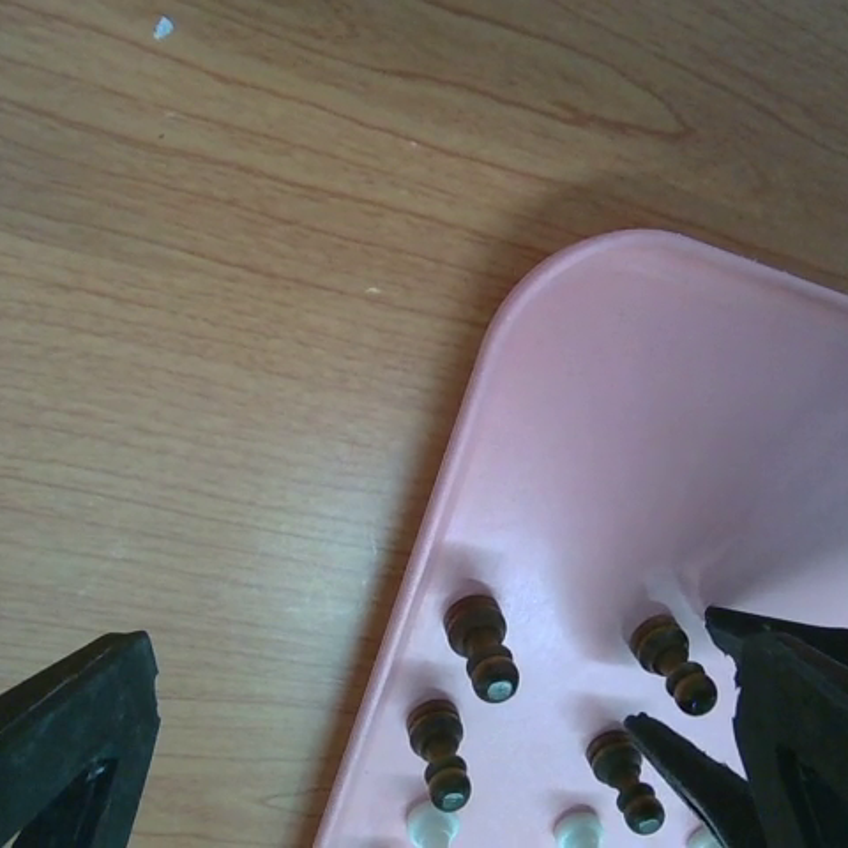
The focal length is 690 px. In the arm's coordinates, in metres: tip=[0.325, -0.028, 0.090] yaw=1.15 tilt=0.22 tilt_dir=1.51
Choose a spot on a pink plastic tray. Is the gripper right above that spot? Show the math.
Pink plastic tray: pixel (693, 428)
Going straight down, the gripper lands at: (380, 460)
Gap right in the image ≈ 0.081 m
Gap up in the image ≈ 0.003 m
Image right, in the arm's axes = (cos(yaw), sin(yaw)) = (cos(1.15), sin(1.15)) = (0.408, 0.913)
Image up, in the arm's axes = (-sin(yaw), cos(yaw)) = (-0.913, 0.408)
Move = gap right × image right + gap up × image up = 0.081 × (0.408, 0.913) + 0.003 × (-0.913, 0.408) = (0.030, 0.075) m
New position = tip + move = (0.325, -0.028) + (0.030, 0.075) = (0.355, 0.047) m
Distance to move = √(0.030² + 0.075²) = 0.081 m
Lined up (within 0.02 m)? 0.081 ≥ 0.02, so no
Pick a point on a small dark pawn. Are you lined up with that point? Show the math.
Small dark pawn: pixel (435, 725)
Going straight down, the gripper lands at: (380, 460)
Gap right in the image ≈ 0.012 m
Gap up in the image ≈ -0.075 m
Image right, in the arm's axes = (cos(yaw), sin(yaw)) = (cos(1.15), sin(1.15)) = (0.408, 0.913)
Image up, in the arm's axes = (-sin(yaw), cos(yaw)) = (-0.913, 0.408)
Move = gap right × image right + gap up × image up = 0.012 × (0.408, 0.913) + (-0.075) × (-0.913, 0.408) = (0.073, -0.020) m
New position = tip + move = (0.325, -0.028) + (0.073, -0.020) = (0.398, -0.048) m
Distance to move = √(0.073² + (-0.020)²) = 0.076 m
Lined up (within 0.02 m)? 0.076 ≥ 0.02, so no
